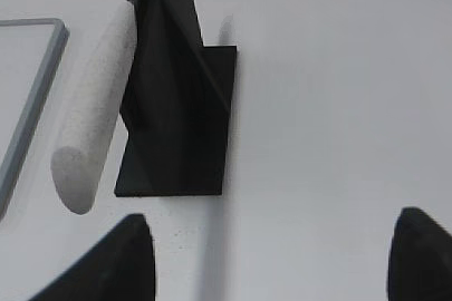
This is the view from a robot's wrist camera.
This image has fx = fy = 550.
the black knife stand located at (x=178, y=108) lateral displacement ... left: 6.4 cm
axial distance tip to the black knife stand located at (x=178, y=108) ... 27.2 cm
